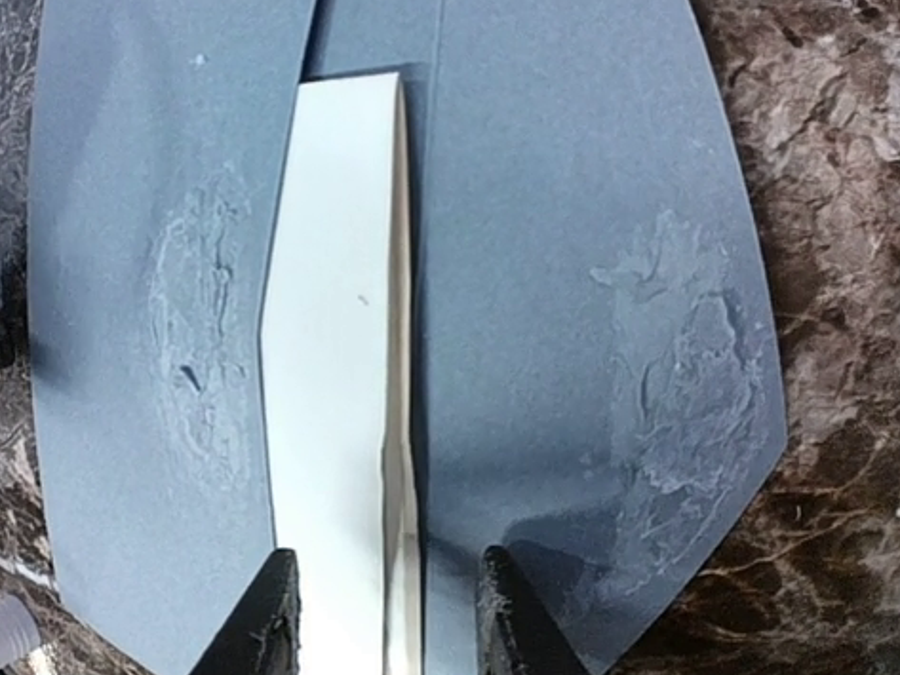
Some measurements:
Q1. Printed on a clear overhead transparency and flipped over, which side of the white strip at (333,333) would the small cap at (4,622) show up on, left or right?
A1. right

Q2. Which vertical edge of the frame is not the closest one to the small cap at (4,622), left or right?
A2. right

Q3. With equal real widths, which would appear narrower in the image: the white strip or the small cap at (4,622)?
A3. the small cap

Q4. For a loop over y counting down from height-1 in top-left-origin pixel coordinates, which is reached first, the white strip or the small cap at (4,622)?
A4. the small cap

